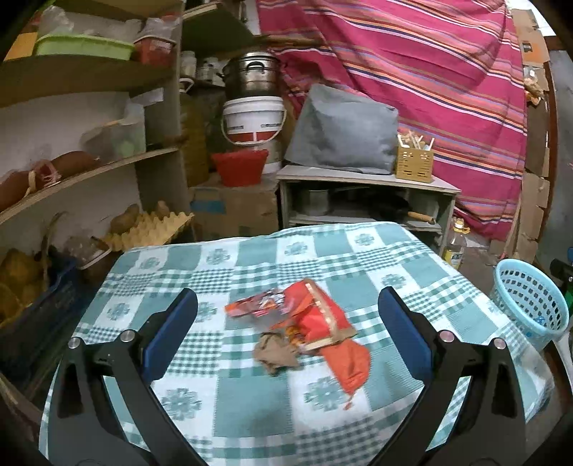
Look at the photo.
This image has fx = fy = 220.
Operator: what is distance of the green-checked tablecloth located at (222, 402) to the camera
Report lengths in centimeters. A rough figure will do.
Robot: The green-checked tablecloth located at (222, 402) sits about 17 cm away.
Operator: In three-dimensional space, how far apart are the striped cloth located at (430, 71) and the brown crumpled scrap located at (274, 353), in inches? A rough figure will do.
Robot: 55 in
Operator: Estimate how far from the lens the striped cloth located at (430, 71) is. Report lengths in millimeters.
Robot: Its depth is about 787 mm.
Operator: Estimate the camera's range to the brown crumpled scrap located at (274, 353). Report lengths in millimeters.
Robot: Looks like 203 mm.
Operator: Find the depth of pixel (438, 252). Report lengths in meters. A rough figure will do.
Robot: It's about 0.84 m away.
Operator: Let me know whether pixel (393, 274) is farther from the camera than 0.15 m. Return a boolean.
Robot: true
